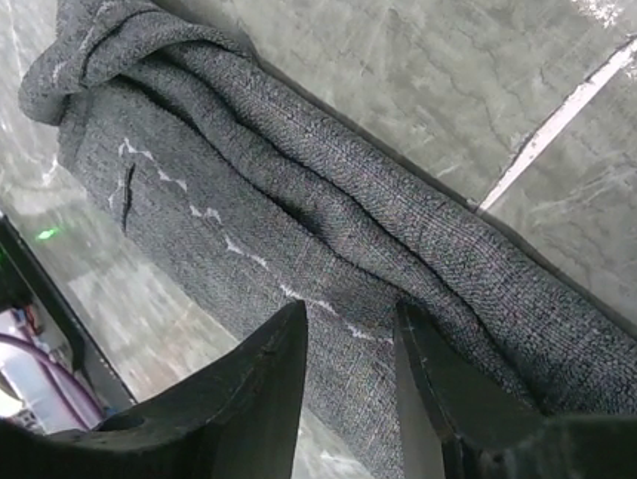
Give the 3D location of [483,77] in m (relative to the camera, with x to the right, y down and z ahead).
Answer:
(0.032, -0.032, 0.112)

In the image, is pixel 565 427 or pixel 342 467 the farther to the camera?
pixel 342 467

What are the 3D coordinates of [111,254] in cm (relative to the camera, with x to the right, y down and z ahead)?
(-10.9, 0.8, 31.9)

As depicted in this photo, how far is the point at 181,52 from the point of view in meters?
0.16

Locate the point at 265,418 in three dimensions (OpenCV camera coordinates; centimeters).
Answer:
(-0.9, 3.1, 10.3)

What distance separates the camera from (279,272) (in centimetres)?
15.8

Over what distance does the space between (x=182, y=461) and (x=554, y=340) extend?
0.276ft

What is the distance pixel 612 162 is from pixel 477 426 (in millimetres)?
57

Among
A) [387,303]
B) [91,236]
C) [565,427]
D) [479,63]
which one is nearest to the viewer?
[565,427]

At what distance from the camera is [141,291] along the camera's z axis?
0.31 m

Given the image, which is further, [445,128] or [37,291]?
[37,291]

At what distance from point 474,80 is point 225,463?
3.27 inches

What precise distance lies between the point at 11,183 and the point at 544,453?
0.44 metres

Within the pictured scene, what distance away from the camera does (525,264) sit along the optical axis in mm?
120

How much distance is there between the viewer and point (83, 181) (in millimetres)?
216

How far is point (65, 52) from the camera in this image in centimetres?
16.6

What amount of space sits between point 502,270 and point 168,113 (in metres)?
0.10

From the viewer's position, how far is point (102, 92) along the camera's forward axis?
184mm

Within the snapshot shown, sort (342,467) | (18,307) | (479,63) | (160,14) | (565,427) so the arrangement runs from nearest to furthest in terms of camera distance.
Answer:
(565,427) → (479,63) → (160,14) → (342,467) → (18,307)

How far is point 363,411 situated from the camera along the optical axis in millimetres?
160

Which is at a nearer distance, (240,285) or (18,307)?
(240,285)

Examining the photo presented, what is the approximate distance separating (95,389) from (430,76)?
443 mm

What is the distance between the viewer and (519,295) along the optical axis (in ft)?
0.40
